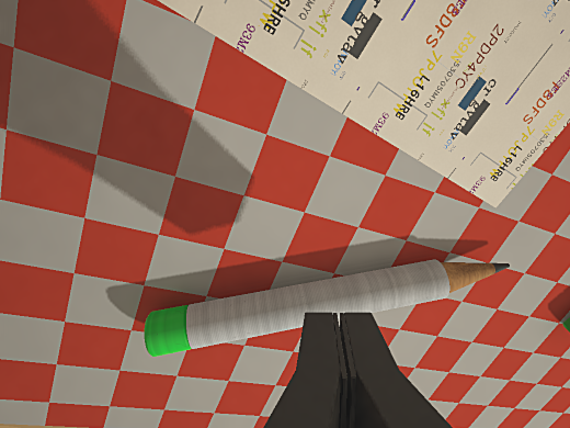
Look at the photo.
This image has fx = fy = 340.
<question>Horizontal and vertical move so the jaws point at the marker seen at column 304, row 297? Roughly is fine.</question>
<answer>1 cm to the left / 0 cm up.</answer>
<question>Looking at the image, is the spot at column 563, row 98 situated on the gripper's left or right?
A: right
B: left</question>
<answer>A: right</answer>
<question>how far away is the marker seen at column 304, row 297 from the camera in this shot
A: 5 cm
B: 8 cm
C: 13 cm</question>
<answer>C: 13 cm</answer>
<question>pointing at the spot at column 84, row 183: required horizontal and vertical move
A: 8 cm to the left / 5 cm down
B: 8 cm to the left / 5 cm up
C: 8 cm to the right / 5 cm up
D: 8 cm to the right / 5 cm down</question>
<answer>B: 8 cm to the left / 5 cm up</answer>
<question>Compute the distance along the gripper's forward axis from the finger tips to the spot at column 563, row 98.
A: 3 cm
B: 7 cm</question>
<answer>A: 3 cm</answer>
<question>Given the gripper's current pointing direction, how far ahead of the fingertips is the spot at column 84, row 183? Roughly is fine.</question>
<answer>1 cm.</answer>
